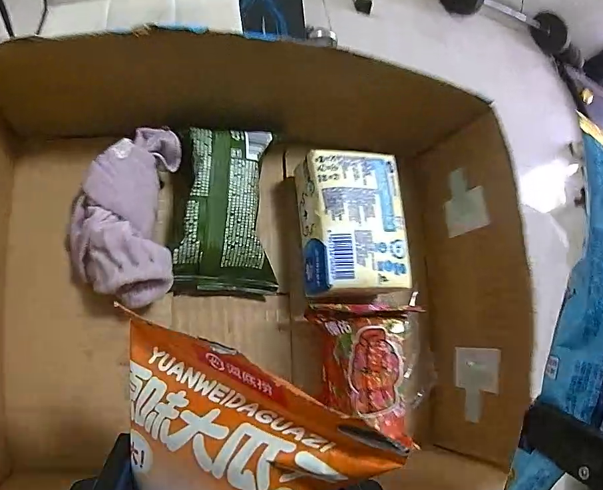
Estimate depth: the spot at pixel (452, 182).
Answer: 10.6 inches
Depth to the spot at pixel (284, 212), please.
Answer: 10.4 inches
Is the spot at pixel (94, 180) nearer the camera than the spot at pixel (506, 290), or is it the reverse?
Answer: the spot at pixel (94, 180)
Distance of the spot at pixel (532, 487) from the lens?
Answer: 4.7 inches
camera to the spot at pixel (295, 257) distance pls
Answer: 10.2 inches
Length of the straight line joining the spot at pixel (532, 487) and the spot at pixel (243, 182)?
Answer: 7.7 inches
